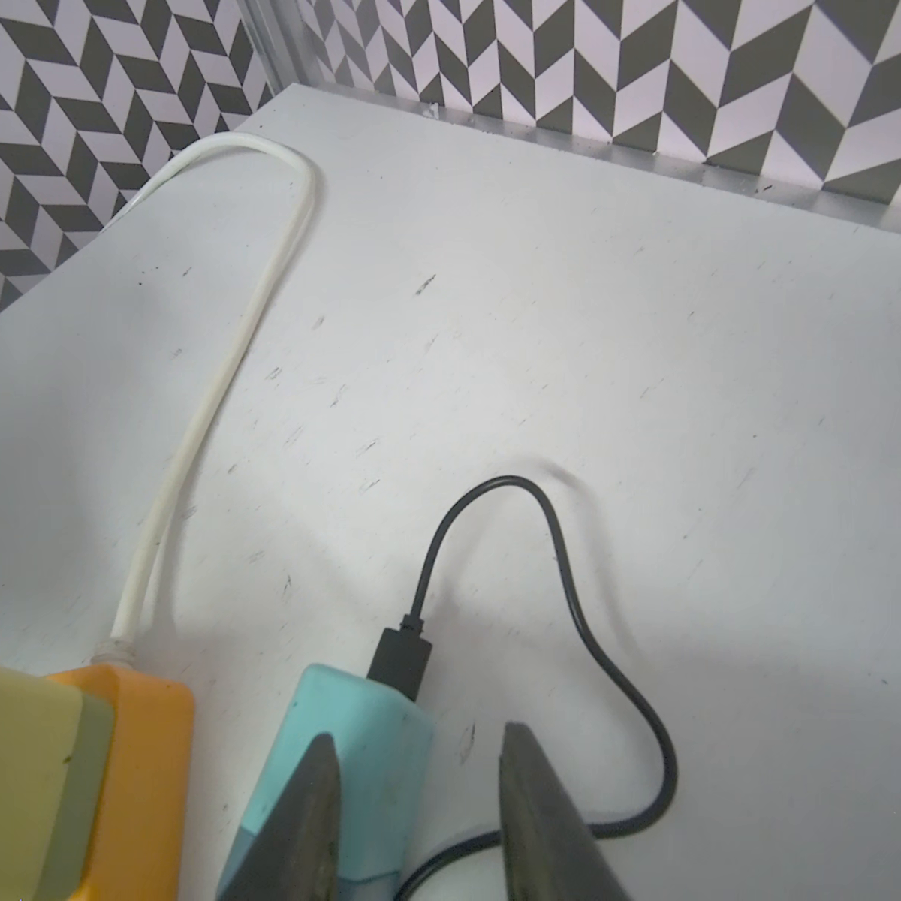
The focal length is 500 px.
I want to know the distance between the gripper fingertips and the teal charger at <383, 730>. [centimeters]
1.1
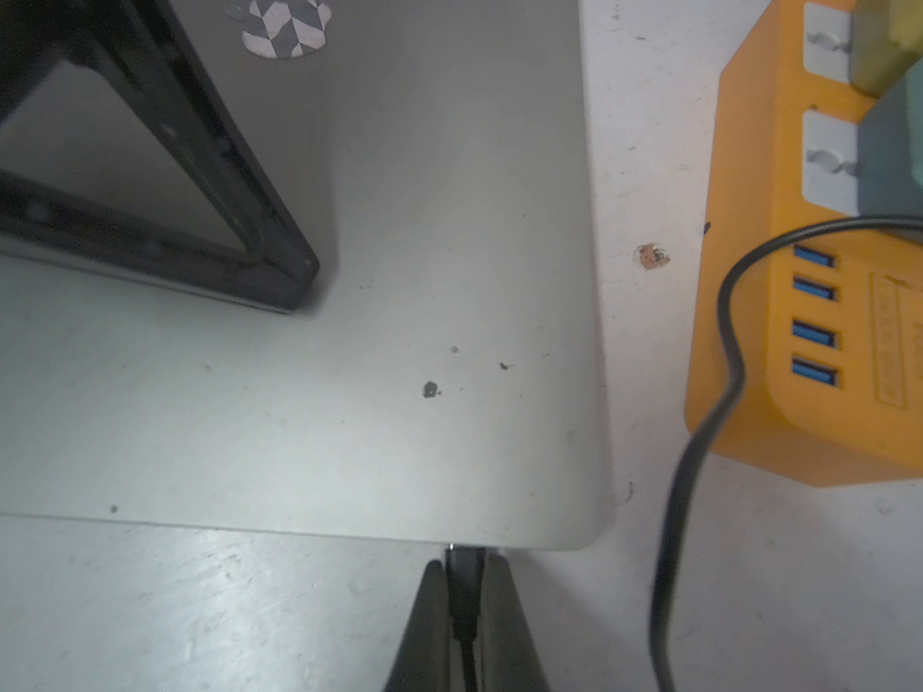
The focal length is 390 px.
I want to know the distance between the gripper fingertips and the yellow charger at <850, 409>. [centimeters]
9.7
